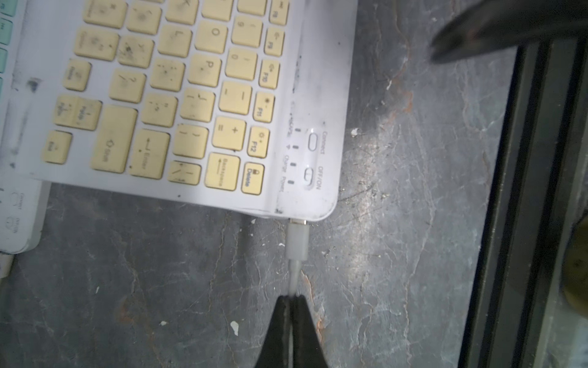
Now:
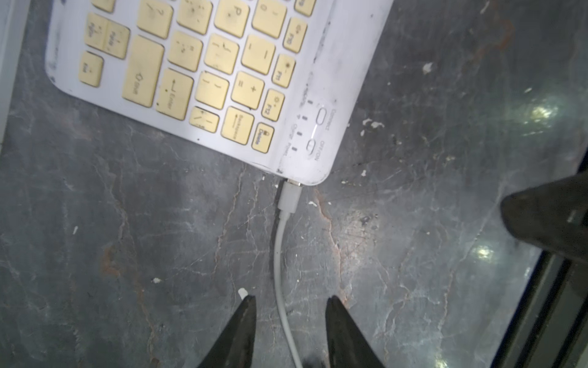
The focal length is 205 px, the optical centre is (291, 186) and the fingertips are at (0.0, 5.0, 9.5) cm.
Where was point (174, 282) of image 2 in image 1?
[177, 323]
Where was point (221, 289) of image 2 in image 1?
[216, 324]
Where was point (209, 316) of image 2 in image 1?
[209, 349]
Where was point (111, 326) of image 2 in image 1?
[128, 366]
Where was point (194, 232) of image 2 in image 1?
[190, 279]
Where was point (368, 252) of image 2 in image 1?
[333, 278]
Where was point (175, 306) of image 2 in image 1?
[180, 343]
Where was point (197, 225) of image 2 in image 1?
[192, 273]
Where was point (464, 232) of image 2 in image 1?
[409, 252]
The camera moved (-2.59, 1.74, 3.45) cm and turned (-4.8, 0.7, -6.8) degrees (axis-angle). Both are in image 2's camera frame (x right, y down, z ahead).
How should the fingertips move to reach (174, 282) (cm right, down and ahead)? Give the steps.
Same point in image 1: (177, 323)
Lens distortion: small
With the camera's turn undone = (177, 323) rotated by (4.8, -0.7, 6.8) degrees = (165, 287)
Disparity in x = 165 − 174 = -9 px, too small to triangulate
Depth by eye ≈ 12.8 cm
Right of the camera ≈ -7.3 cm
Down from the camera ≈ 5.6 cm
Offset = (right, down, depth) − fingertips = (-7.3, 5.6, 12.8) − (0.0, 5.0, 9.5) = (-7.3, 0.6, 3.3) cm
If I closed now, would that point be between the fingertips? no
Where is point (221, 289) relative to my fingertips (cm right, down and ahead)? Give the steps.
Same point in image 1: (216, 324)
Lens distortion: small
With the camera's turn undone = (216, 324) rotated by (4.8, -0.7, 6.8) degrees = (203, 292)
Disparity in x = 203 − 221 = -18 px
Pixels from centre = 203 − 291 = -88 px
Depth = (focal length × move right − pixels from centre × move ahead) / disparity = (205 × (-2.59) − (-88) × 3.45) / (-18) = (-530.95 − (-303.6)) / (-18) = -227.35 / (-18) = 12.6 cm
Right of the camera ≈ -4.3 cm
Down from the camera ≈ 6.0 cm
Offset = (right, down, depth) − fingertips = (-4.3, 6.0, 12.6) − (0.0, 5.0, 9.5) = (-4.3, 1.0, 3.1) cm
If I closed now, would that point be between the fingertips? no
